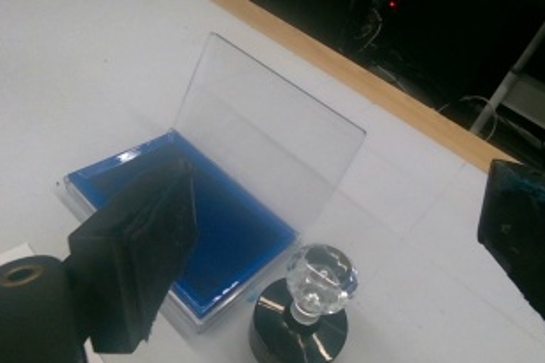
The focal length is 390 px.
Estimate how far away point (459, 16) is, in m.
1.705
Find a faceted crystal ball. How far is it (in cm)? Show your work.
Pixel: (322, 271)
Opposite edges: (287, 285), (356, 285)
Span in the image = 356 − 287 = 69 px
Actual span ≈ 3.2 cm
Depth = focal length × actual span ÷ span in the image = 390 × 3.2 ÷ 69 = 18.1 cm
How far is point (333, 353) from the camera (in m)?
0.201
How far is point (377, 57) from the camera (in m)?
2.056
